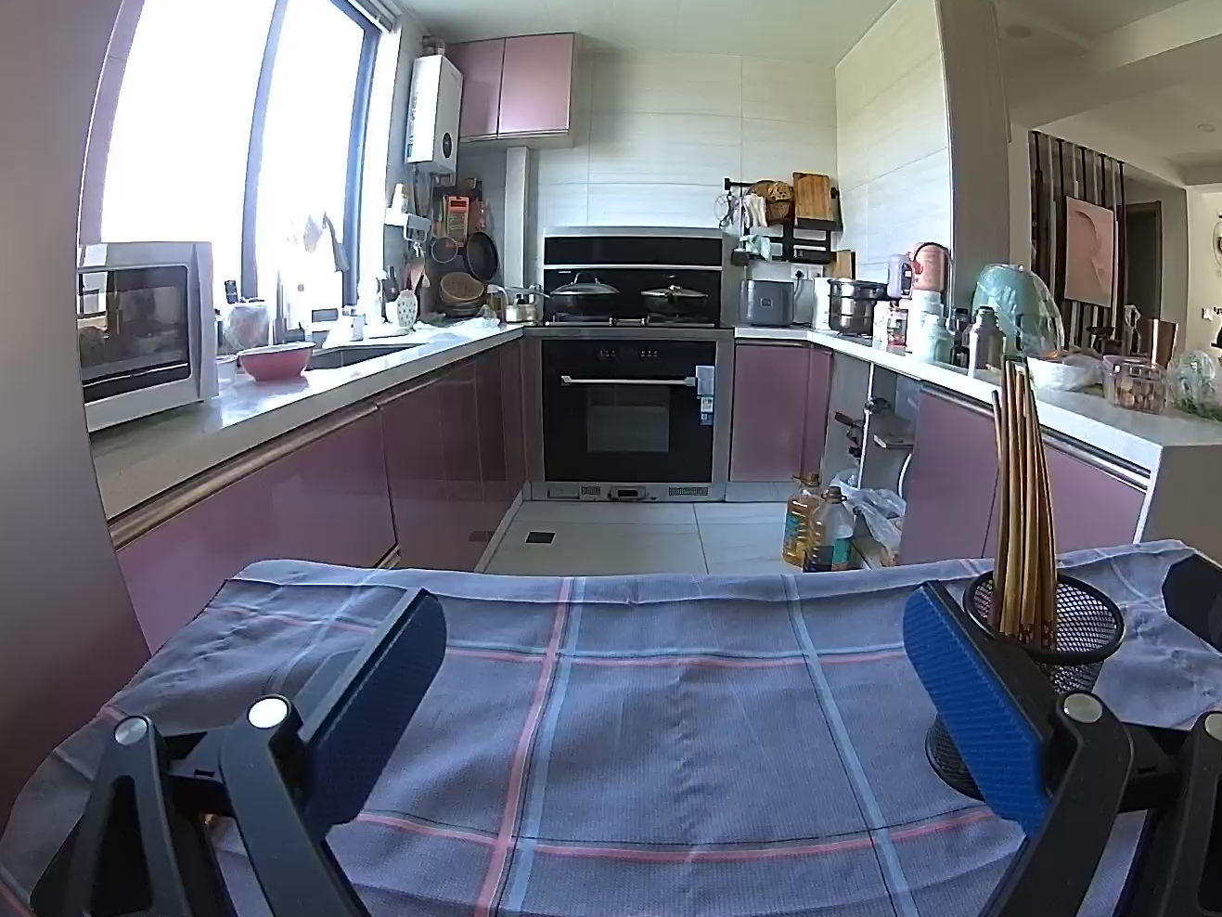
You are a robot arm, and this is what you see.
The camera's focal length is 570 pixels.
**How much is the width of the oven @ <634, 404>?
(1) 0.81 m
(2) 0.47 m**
1

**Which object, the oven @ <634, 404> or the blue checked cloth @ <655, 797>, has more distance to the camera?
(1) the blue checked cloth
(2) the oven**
2

